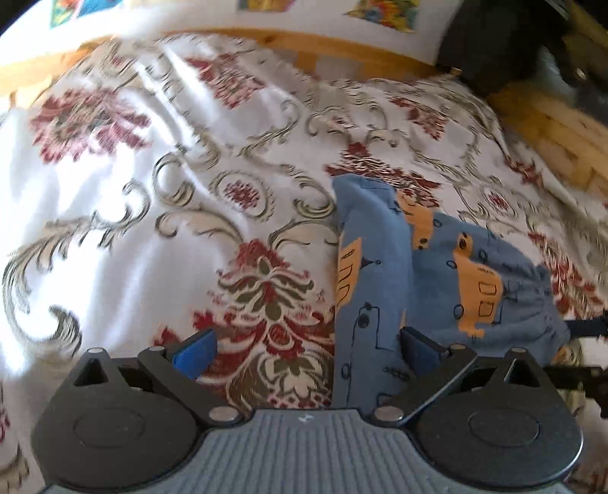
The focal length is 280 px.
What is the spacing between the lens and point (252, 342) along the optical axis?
0.519ft

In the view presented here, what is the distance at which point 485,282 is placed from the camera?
0.592ft

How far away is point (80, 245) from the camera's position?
0.141 metres

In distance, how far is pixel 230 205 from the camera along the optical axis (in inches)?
9.59

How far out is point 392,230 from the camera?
0.188m

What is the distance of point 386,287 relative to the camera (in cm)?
15.1

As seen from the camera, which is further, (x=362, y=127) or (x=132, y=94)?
(x=362, y=127)

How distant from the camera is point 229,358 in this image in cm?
14.7

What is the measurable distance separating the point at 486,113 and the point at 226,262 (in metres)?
0.647

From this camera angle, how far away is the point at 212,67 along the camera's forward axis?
341 millimetres

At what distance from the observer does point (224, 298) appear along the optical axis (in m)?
0.176

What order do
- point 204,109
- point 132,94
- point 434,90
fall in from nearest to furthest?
point 132,94 → point 204,109 → point 434,90

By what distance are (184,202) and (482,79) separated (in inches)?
26.23

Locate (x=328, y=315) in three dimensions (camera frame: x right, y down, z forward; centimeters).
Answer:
(1.5, 3.4, 18.5)

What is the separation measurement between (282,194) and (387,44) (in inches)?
28.57

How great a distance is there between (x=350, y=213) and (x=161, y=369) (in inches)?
6.67

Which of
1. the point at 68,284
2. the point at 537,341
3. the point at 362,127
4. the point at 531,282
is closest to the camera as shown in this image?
the point at 68,284

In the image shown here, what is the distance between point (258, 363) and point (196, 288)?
0.066m

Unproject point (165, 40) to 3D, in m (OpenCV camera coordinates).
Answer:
(-0.256, -0.404, 0.340)

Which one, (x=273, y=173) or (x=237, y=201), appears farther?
(x=273, y=173)

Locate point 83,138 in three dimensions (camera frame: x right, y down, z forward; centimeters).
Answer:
(-19.6, -10.9, 16.9)

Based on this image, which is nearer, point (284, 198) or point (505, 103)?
point (284, 198)

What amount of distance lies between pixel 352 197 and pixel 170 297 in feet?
0.495
